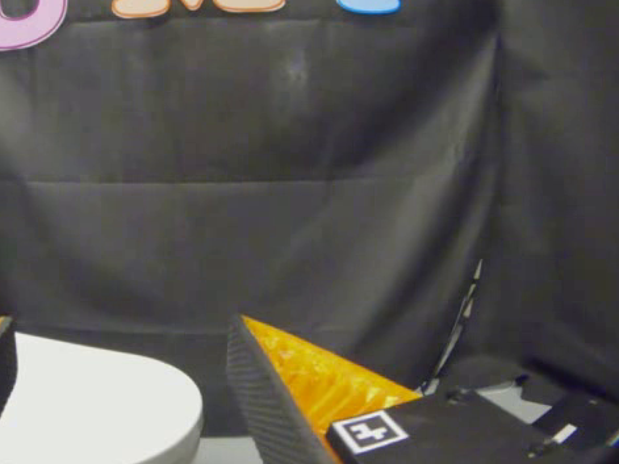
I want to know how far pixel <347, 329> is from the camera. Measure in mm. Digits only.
949
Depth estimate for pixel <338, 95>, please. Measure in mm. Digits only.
824
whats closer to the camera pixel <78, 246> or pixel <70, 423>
pixel <70, 423>
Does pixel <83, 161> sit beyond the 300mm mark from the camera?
Yes.
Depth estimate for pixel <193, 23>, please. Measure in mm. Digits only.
707
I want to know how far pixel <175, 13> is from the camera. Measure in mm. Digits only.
688
